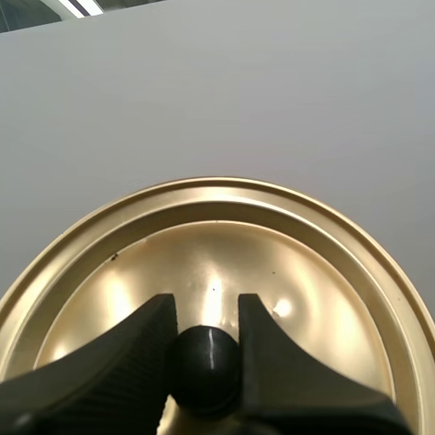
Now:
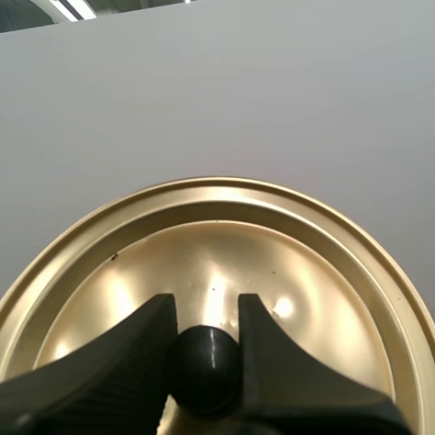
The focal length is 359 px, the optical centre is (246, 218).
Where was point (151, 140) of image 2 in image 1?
[160, 135]
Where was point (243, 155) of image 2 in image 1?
[253, 148]
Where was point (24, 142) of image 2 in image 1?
[35, 139]
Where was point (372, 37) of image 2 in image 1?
[382, 24]
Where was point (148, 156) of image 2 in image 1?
[157, 151]
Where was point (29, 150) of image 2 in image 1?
[40, 147]
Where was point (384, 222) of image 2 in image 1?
[396, 214]
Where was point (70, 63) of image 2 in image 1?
[78, 59]
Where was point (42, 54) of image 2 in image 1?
[51, 51]
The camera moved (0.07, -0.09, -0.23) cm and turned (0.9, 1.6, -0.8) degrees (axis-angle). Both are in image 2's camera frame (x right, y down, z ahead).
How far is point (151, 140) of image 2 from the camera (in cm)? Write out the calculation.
Same point in image 1: (160, 135)
Lens distortion: small
Without the rotation = (160, 135) rotated by (-0.9, -1.6, 0.8) degrees = (151, 139)
Parallax in y = 139 - 140 = -1 px, too small to triangulate
Depth: about 43.4 cm
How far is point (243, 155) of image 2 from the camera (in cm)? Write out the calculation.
Same point in image 1: (253, 148)
Lens distortion: small
Without the rotation = (253, 148) rotated by (-0.9, -1.6, 0.8) degrees = (244, 154)
Parallax in x = 244 - 243 = 1 px, too small to triangulate
Depth: about 45.1 cm
